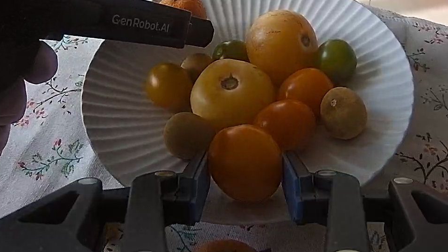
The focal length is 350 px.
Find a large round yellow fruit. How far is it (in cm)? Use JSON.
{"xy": [282, 39], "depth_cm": 20.7}
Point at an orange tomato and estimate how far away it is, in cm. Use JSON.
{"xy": [245, 162], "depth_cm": 12.7}
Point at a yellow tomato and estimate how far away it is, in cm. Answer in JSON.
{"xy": [231, 87], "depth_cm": 19.6}
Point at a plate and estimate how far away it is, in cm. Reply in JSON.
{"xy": [382, 59], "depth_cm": 21.4}
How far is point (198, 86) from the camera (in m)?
0.200
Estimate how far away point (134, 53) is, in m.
0.238
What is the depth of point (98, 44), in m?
0.291
